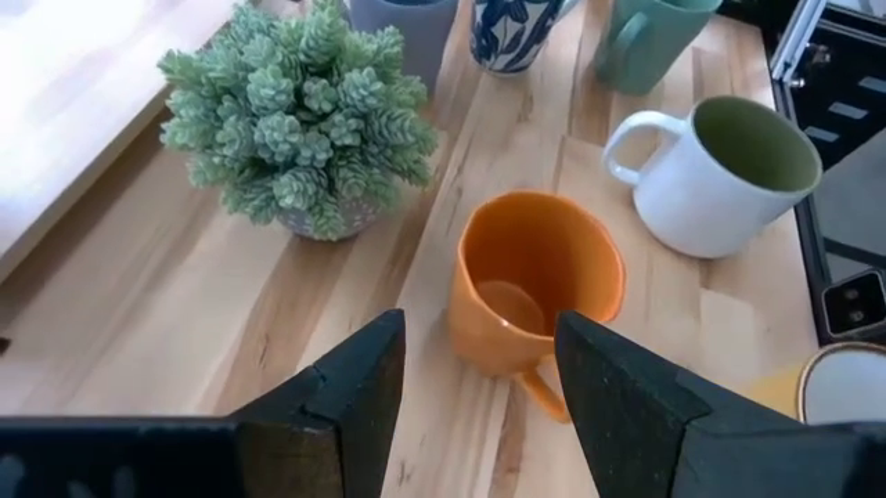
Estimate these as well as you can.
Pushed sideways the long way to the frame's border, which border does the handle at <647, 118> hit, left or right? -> left
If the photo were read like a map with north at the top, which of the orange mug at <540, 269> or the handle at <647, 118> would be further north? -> the handle
